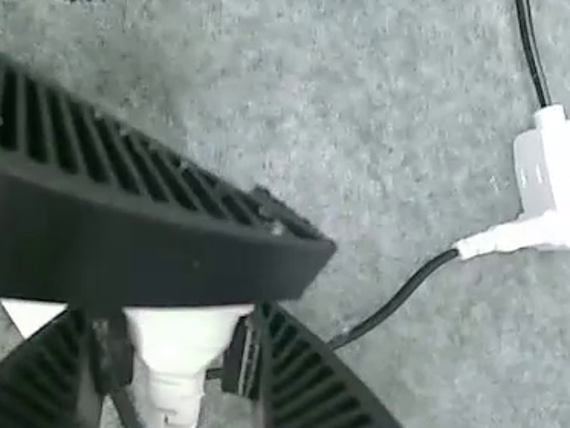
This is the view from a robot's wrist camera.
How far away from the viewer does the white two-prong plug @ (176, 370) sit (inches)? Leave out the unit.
4.7
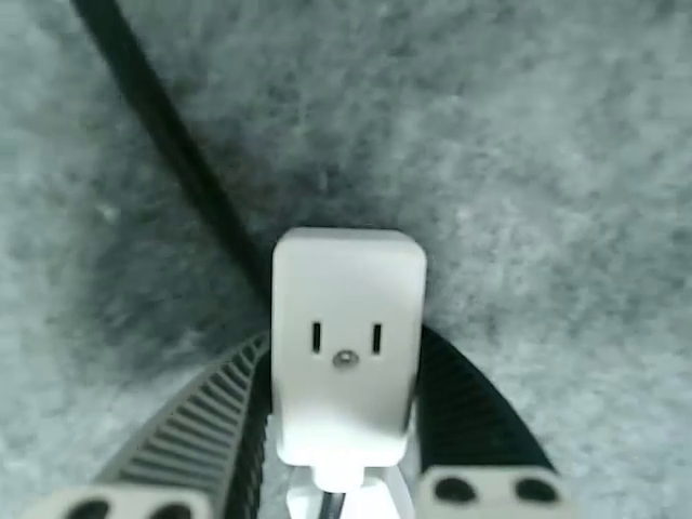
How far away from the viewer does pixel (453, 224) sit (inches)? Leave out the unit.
4.9
